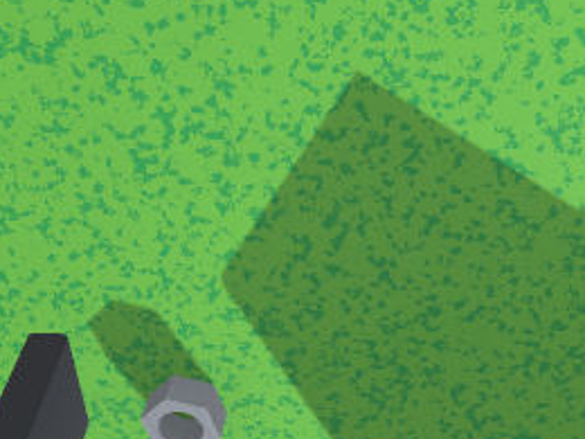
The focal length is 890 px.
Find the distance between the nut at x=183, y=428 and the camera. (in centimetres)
About 25.0 cm
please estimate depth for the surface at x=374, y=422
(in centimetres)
About 24.6 cm
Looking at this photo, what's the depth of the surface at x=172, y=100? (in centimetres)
About 20.4 cm
